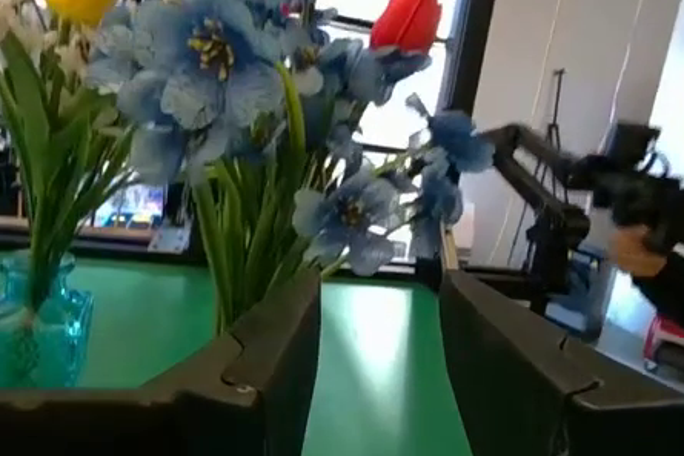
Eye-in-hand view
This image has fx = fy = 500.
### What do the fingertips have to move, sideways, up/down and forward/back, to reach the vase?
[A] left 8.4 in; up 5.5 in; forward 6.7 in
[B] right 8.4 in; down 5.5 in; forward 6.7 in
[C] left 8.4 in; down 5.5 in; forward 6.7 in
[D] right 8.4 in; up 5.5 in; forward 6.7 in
C

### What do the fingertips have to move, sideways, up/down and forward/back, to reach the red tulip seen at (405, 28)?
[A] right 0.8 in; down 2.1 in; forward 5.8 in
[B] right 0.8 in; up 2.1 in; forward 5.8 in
B

